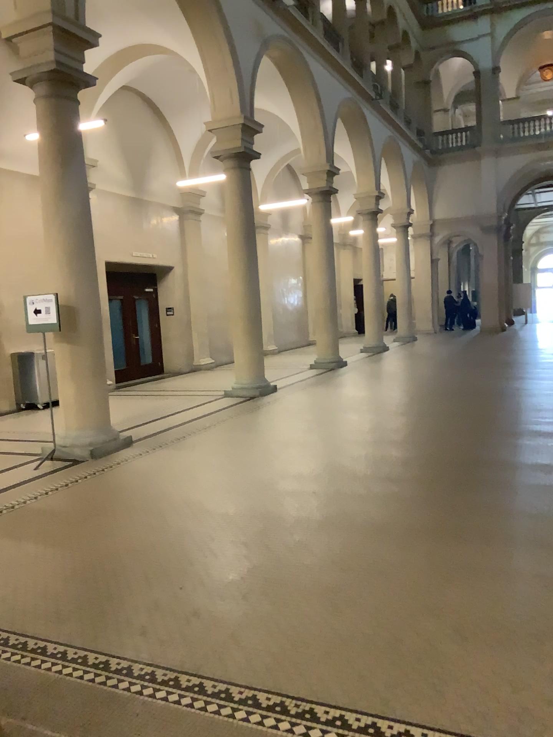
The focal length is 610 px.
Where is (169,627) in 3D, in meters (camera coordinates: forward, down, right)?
(2.98, 1.30, -0.51)

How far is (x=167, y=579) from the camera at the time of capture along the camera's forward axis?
11.5 ft

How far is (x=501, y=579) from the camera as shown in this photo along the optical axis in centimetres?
328

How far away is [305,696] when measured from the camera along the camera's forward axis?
2.40m

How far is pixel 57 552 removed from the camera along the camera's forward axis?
399 cm

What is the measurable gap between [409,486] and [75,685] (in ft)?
9.86

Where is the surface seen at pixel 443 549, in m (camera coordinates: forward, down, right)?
(3.69, 1.14, 1.01)

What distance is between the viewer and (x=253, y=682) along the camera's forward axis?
2510mm

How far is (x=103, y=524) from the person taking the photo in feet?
14.7

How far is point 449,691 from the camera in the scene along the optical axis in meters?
2.39

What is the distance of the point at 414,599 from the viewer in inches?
123

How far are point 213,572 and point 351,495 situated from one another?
1555mm

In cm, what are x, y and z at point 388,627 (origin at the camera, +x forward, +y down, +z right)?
(287, 125, 53)

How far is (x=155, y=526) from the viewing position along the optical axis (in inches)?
171
